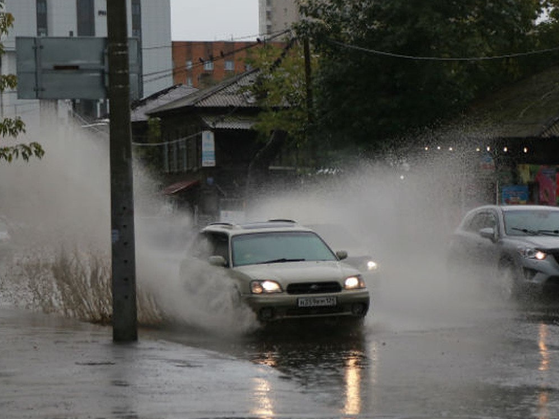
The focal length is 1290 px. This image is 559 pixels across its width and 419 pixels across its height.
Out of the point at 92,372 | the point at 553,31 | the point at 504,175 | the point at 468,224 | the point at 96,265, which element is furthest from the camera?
the point at 553,31

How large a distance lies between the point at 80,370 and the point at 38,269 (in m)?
8.96

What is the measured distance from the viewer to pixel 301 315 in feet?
53.5

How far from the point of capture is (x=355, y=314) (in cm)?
1656

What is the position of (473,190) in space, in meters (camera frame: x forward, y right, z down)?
(42.26, 6.35, -0.63)

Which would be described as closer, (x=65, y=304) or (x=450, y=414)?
(x=450, y=414)

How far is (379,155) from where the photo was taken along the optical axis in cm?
4427

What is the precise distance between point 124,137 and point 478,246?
10137 millimetres

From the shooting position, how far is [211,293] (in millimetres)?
17769

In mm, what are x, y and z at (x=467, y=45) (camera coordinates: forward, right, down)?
(43666, 6349, -5537)

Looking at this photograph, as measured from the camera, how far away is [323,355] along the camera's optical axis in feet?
46.8

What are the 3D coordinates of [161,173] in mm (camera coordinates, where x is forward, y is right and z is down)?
(78079, -7130, -2174)

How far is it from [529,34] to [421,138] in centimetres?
987

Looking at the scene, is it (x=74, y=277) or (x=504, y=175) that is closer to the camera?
(x=74, y=277)

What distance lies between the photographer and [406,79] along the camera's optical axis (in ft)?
145

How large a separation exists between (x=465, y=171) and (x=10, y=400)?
3338cm

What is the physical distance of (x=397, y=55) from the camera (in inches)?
1712

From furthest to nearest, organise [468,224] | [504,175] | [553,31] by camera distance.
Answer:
[553,31] → [504,175] → [468,224]

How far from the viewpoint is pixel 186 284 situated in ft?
62.4

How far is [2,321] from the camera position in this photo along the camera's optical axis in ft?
64.6

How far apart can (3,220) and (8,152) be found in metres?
8.20

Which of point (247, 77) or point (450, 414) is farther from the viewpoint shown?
point (247, 77)

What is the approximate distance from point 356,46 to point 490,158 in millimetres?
6379
